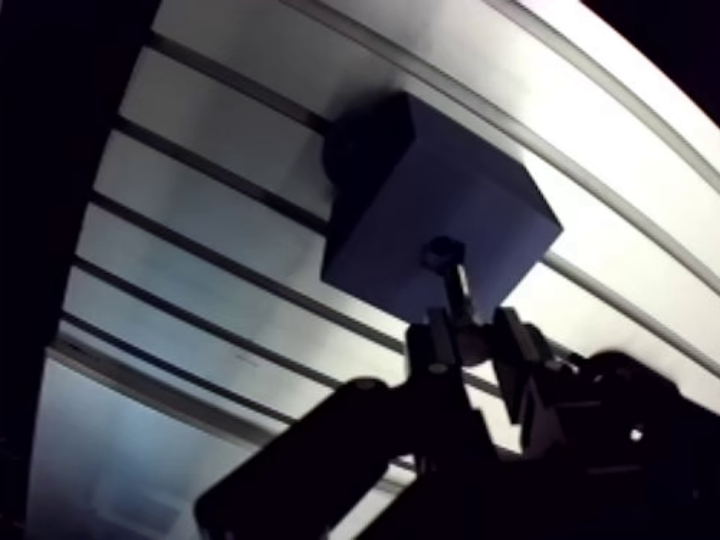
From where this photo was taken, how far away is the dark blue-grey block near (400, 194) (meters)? Roughly 0.211 m
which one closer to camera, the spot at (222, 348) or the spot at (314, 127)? The spot at (314, 127)
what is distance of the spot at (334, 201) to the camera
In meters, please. Roughly 0.278 m
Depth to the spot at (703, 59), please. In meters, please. Roughly 0.237 m
